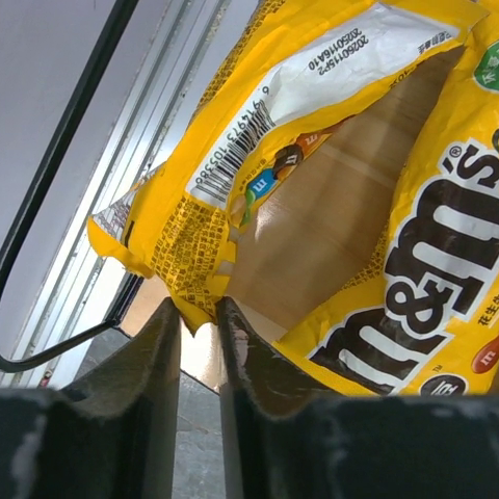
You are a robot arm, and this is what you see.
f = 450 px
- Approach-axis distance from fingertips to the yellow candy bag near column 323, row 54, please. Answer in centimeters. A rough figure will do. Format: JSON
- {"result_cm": 4}
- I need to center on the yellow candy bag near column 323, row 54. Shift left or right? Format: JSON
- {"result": "right"}
